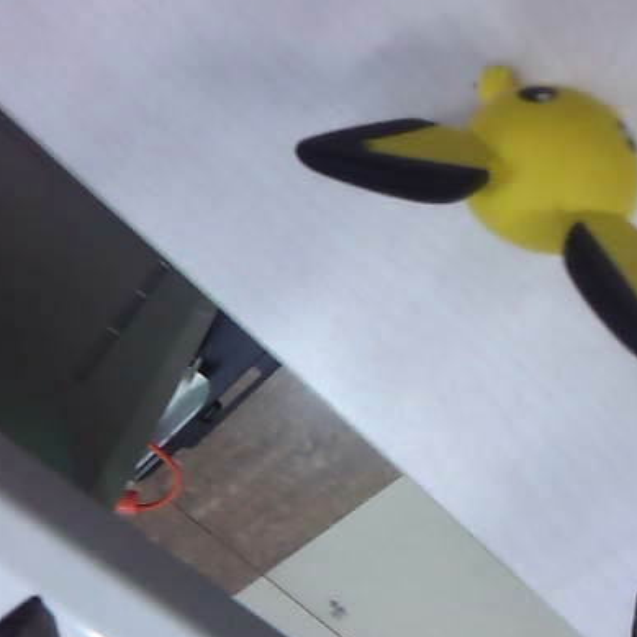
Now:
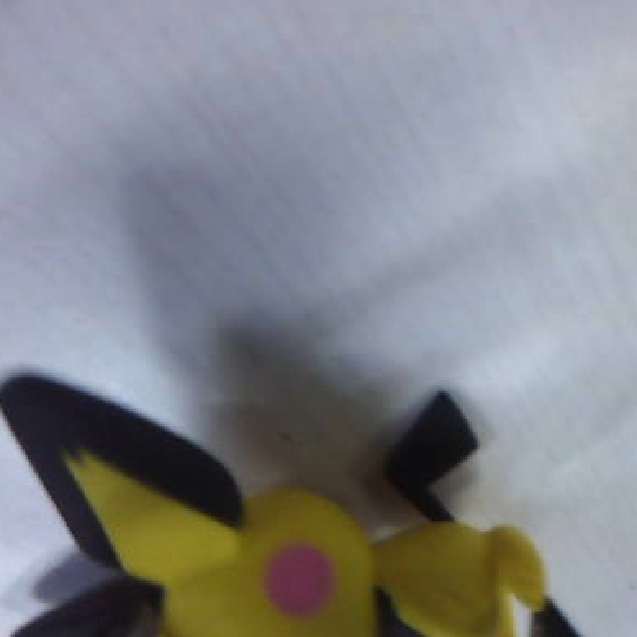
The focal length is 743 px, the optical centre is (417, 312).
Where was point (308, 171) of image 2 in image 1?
out of view
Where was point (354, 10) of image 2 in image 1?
out of view
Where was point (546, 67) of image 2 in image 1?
out of view
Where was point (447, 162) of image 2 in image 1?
out of view
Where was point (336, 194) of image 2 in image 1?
out of view
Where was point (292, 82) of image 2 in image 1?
out of view
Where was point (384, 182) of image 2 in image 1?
out of view
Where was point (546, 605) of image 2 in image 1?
on the gripper
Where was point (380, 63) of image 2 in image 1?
out of view
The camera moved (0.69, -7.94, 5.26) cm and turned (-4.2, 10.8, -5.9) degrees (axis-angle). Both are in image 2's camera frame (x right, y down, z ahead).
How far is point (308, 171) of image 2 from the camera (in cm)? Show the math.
Match in image 1: out of view, so can't triangulate
Depth ≈ 8.8 cm
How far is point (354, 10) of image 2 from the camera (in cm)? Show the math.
Match in image 1: out of view, so can't triangulate
Depth ≈ 8.0 cm
